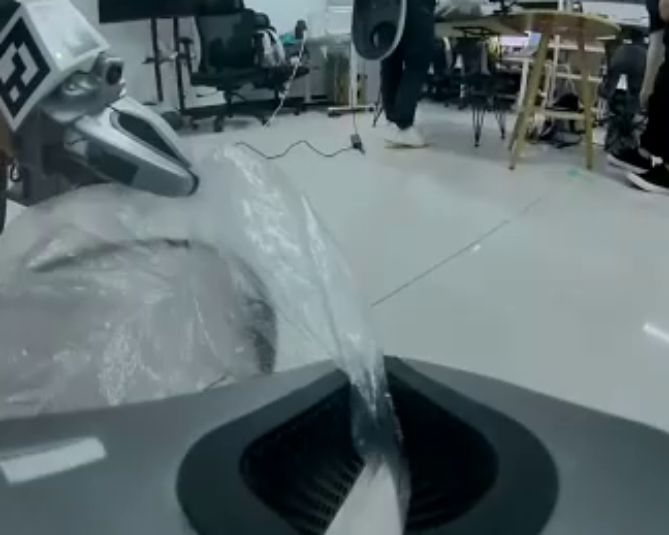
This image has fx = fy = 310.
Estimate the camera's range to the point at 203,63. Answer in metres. 2.18
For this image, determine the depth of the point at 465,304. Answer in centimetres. 54
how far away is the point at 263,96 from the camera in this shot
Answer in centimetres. 310
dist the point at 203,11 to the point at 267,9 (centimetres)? 93
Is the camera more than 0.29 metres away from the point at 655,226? yes
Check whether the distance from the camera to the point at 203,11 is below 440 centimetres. yes
